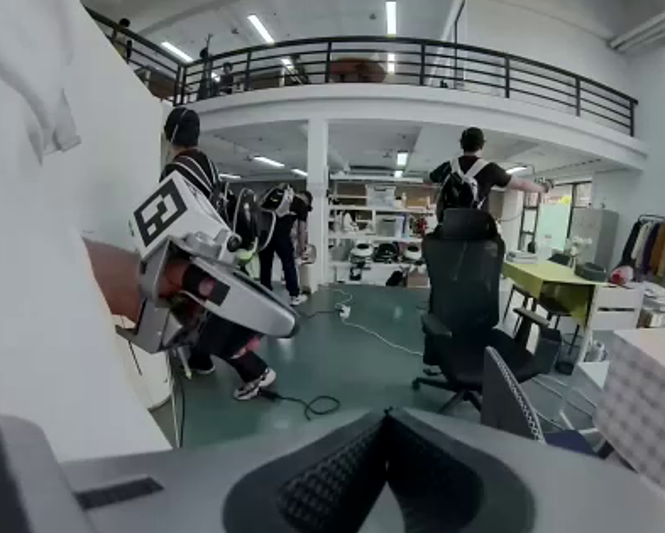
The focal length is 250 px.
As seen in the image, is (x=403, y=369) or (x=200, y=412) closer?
(x=200, y=412)

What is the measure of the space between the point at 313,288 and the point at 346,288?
0.46 metres

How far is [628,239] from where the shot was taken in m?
2.27

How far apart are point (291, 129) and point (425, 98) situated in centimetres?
222.1

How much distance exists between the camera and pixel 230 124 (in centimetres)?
377.3

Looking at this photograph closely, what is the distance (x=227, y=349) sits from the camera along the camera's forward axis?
10.17 inches

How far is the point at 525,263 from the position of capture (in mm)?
1844

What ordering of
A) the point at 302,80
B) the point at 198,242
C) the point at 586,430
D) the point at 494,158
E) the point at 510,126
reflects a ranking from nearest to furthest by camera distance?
1. the point at 198,242
2. the point at 586,430
3. the point at 510,126
4. the point at 302,80
5. the point at 494,158

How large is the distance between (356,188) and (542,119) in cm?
291.5

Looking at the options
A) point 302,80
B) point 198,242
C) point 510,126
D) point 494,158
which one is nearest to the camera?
point 198,242

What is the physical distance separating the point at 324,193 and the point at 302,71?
2.04 meters

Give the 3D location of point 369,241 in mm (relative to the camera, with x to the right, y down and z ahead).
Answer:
(552, -389, 3860)

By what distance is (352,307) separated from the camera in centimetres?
298.1

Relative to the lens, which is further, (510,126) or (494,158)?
(494,158)

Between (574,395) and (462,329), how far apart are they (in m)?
1.04

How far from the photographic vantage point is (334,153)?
5.20 metres

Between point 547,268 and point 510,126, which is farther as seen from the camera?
point 510,126

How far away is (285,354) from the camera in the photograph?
6.761 feet

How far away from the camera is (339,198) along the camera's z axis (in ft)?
12.89

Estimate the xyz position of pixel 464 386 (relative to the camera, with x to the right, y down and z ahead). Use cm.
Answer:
(53.7, 50.8, 90.6)

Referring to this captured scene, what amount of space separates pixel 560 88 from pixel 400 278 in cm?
399.2

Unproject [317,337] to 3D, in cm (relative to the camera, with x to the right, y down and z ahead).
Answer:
(-15.0, 64.2, 231.3)

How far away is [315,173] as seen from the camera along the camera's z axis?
11.483ft
